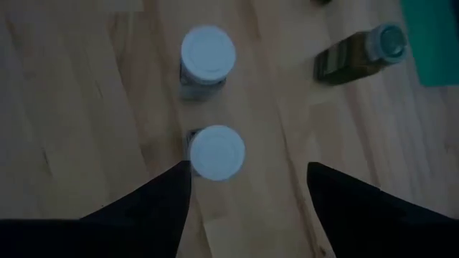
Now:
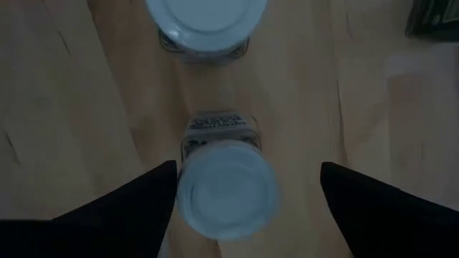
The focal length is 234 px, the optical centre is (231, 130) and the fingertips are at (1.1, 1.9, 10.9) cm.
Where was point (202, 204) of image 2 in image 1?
[201, 156]
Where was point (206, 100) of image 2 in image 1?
[194, 124]
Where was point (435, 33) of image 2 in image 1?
[329, 79]
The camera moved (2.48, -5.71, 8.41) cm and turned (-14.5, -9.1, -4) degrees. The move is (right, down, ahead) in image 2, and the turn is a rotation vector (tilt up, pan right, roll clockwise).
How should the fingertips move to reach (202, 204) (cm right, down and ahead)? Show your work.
In image 1: (201, 156)
Lens distortion: small
Corrected for the turn = (201, 156) rotated by (14.5, 9.1, 4) degrees = (239, 96)
Parallax in y = 96 − 204 = -108 px
Pixels from centre = 96 − 130 = -34 px
Depth = (focal length × move down − pixels from centre × move ahead) ÷ parallax = (234 × (-5.71) − (-34) × 8.41) ÷ (-108) = (-1336.14 − (-285.94)) ÷ (-108) = -1050.2 ÷ (-108) = 9.7 cm
Right of the camera = (x − centre x) × depth ÷ focal length = (202 − 231) × 9.7 ÷ 234 = -1.2 cm
Down from the camera = (y − centre y) × depth ÷ focal length = (204 − 130) × 9.7 ÷ 234 = 3.1 cm
Offset = (right, down, depth) − fingertips = (-1.2, 3.1, 9.7) − (1.1, 1.9, 10.9) = (-2.3, 1.2, -1.2) cm
Between the fingers? maybe
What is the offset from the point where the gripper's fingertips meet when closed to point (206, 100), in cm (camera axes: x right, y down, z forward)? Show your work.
In image 1: (194, 124)
Lens distortion: small
Corrected for the turn = (194, 124) rotated by (14.5, 9.1, 4) degrees = (234, 62)
Parallax in y = 62 − 100 = -38 px
Pixels from centre = 62 − 130 = -68 px
Depth = (focal length × move down − pixels from centre × move ahead) ÷ parallax = (234 × (-5.71) − (-68) × 8.41) ÷ (-38) = (-1336.14 − (-571.88)) ÷ (-38) = -764.26 ÷ (-38) = 20.1 cm
Right of the camera = (x − centre x) × depth ÷ focal length = (206 − 231) × 20.1 ÷ 234 = -2.1 cm
Down from the camera = (y − centre y) × depth ÷ focal length = (100 − 130) × 20.1 ÷ 234 = -2.6 cm
Offset = (right, down, depth) − fingertips = (-2.1, -2.6, 20.1) − (1.1, 1.9, 10.9) = (-3.2, -4.5, 9.2) cm
Between the fingers? no
